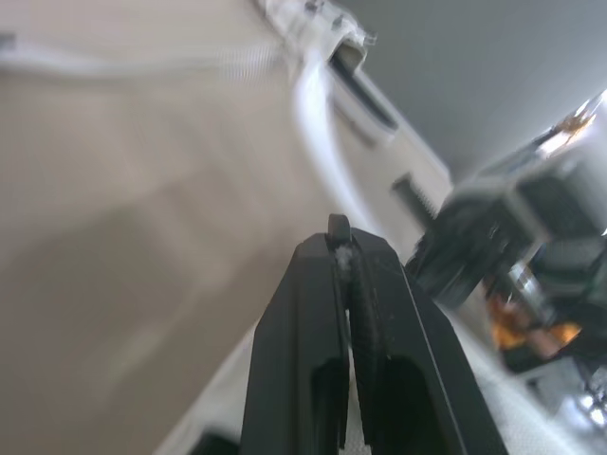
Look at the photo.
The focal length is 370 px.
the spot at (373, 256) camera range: 7.7 cm
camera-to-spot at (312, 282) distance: 7.0 cm
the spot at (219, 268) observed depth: 15.2 cm
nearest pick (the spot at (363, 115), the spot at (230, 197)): the spot at (230, 197)
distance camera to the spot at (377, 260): 7.6 cm
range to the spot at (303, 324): 6.2 cm
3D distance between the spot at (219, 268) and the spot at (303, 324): 9.6 cm
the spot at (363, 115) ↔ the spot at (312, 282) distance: 38.8 cm
